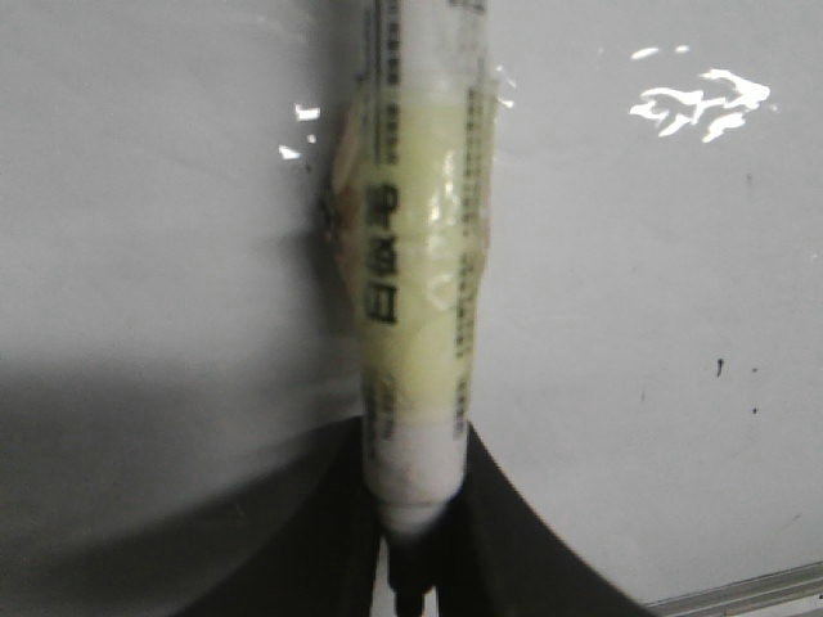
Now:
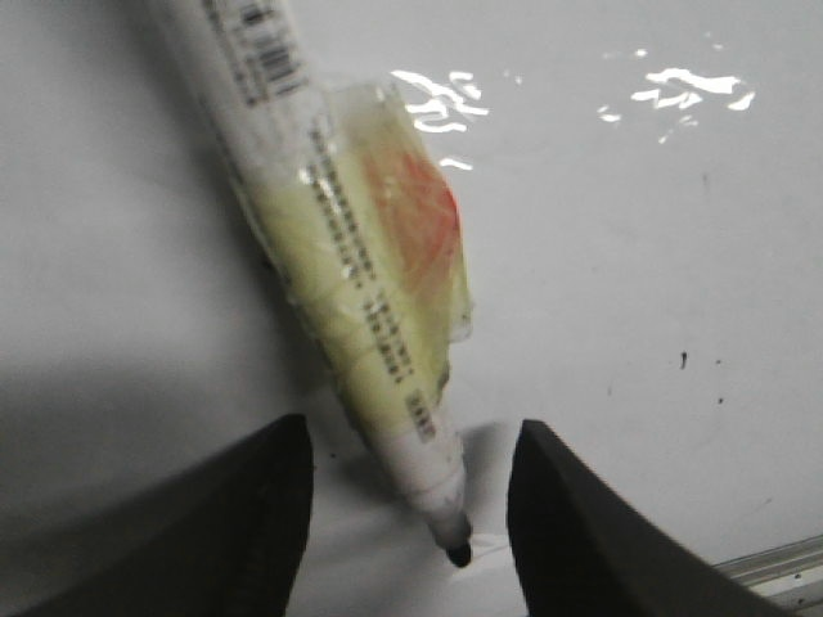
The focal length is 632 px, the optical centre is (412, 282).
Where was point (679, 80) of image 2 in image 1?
[725, 85]
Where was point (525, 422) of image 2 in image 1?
moved
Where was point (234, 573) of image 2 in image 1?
on the gripper
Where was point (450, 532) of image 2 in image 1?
moved
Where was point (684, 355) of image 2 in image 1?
[721, 362]
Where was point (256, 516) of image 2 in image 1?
on the gripper
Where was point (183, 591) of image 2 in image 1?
on the gripper
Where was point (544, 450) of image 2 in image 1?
on the gripper
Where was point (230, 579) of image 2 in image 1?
on the gripper
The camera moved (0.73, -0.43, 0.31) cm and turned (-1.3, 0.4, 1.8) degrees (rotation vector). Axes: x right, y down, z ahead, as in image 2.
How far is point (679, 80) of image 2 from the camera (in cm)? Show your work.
Match in image 1: (725, 85)
Lens distortion: small
With the camera's turn undone = (725, 85) rotated by (1.3, -0.4, -1.8) degrees = (715, 60)
Parallax in x = 715 - 679 = 36 px
Pixels from centre = 715 - 412 = 303 px
Depth = (focal length * move right - pixels from centre * move ahead) / parallax = (632 * 0.73 - 303 * 0.31) / 36 = (461.36 - 93.93) / 36 = 367.43 / 36 = 10.2 cm
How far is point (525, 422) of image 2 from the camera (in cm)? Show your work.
Match in image 1: it moved, so can't triangulate
Depth ~ 11.3 cm
